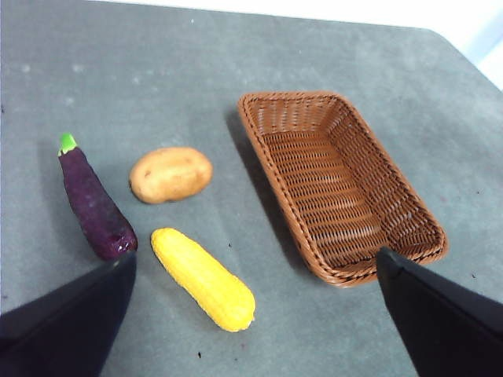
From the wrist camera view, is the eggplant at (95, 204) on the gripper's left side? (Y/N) Y
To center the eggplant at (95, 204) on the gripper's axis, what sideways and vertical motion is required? left by 0.163 m / down by 0.069 m
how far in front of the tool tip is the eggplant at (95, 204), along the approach roughly 0.218 m
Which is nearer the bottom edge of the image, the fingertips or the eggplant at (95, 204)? the fingertips
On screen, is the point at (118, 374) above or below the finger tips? below
